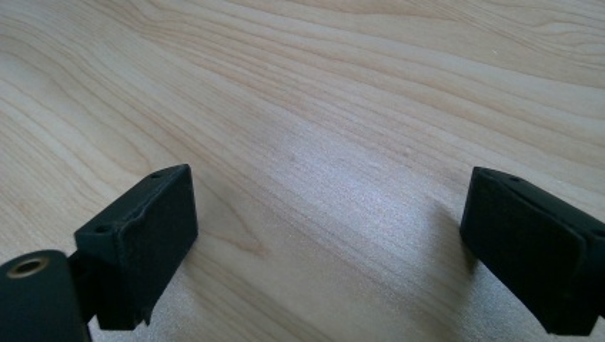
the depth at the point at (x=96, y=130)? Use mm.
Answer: 119 mm
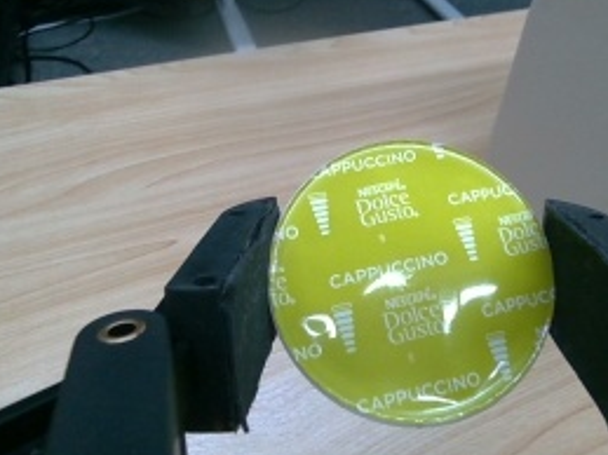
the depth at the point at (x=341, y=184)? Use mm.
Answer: 83 mm
